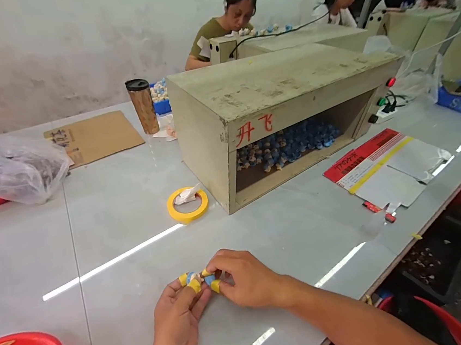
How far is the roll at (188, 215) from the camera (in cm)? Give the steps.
Endpoints: (166, 205), (208, 205)
Actual size ≈ 11.6 cm
Size in pixels = 208 - 166 = 42 px
Focal length ≈ 210 px
Depth = focal length · actual size / size in pixels = 210 · 11.6 / 42 = 58.0 cm
